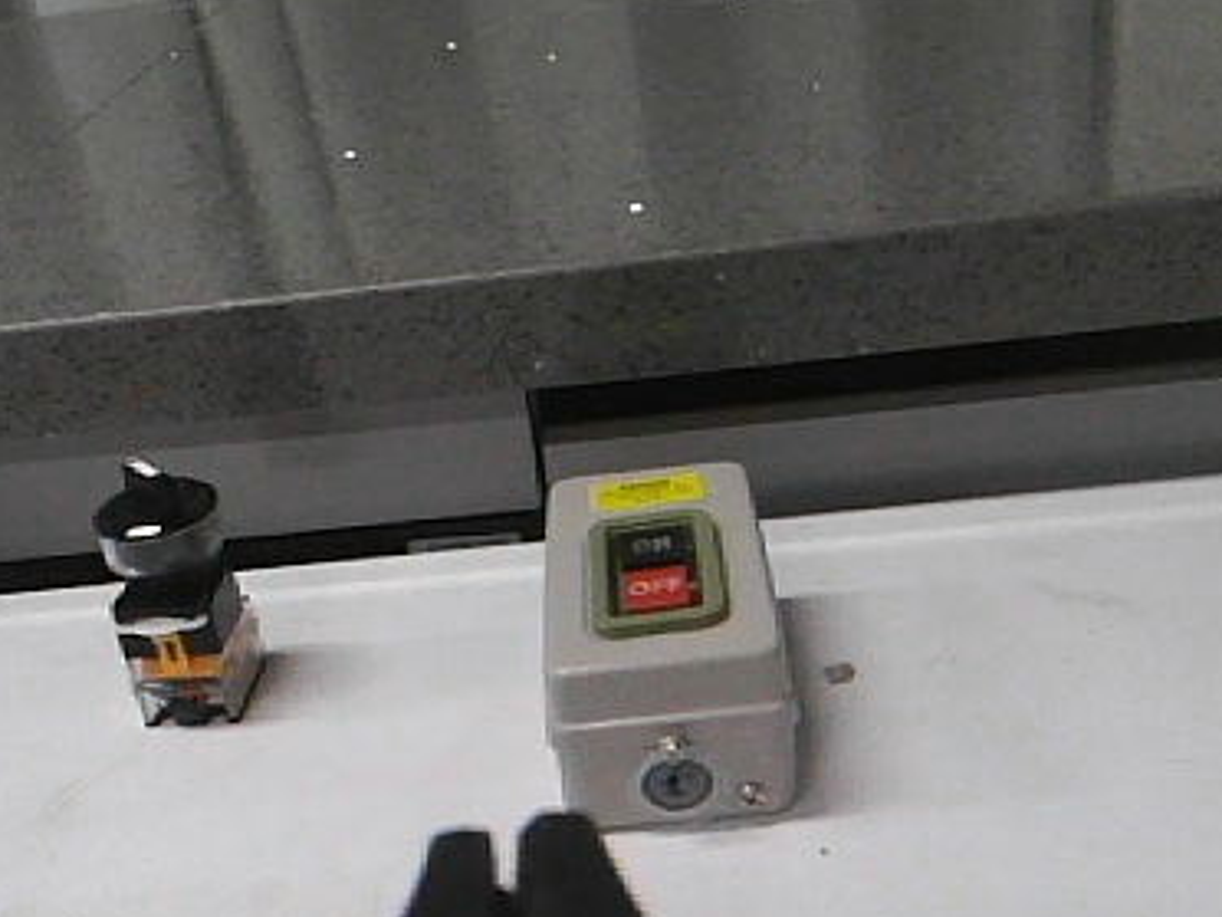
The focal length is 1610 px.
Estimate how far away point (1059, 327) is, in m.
0.477
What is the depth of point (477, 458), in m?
0.529
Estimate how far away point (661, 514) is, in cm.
42.9
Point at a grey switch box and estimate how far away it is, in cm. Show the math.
Location: (675, 708)
Endpoints: (548, 658), (780, 635)
Size in the image = sqrt((780 - 548)^2 + (658 - 635)^2) = 233 px
True size: about 5.4 cm
Depth = focal length * true size / size in the image = 1610 * 5.4 / 233 = 37.3 cm
